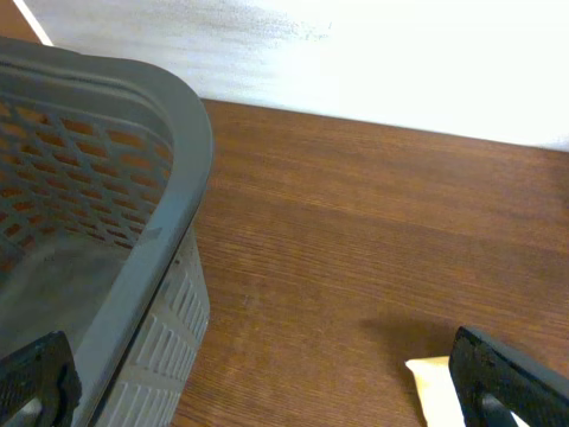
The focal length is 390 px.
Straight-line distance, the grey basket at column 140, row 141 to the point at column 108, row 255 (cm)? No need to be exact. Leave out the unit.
25
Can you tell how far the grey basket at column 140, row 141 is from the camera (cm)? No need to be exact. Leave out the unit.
24
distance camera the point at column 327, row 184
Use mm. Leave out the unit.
507
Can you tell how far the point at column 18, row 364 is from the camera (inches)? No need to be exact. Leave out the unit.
3
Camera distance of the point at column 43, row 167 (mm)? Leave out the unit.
327
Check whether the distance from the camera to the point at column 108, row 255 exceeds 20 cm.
Yes
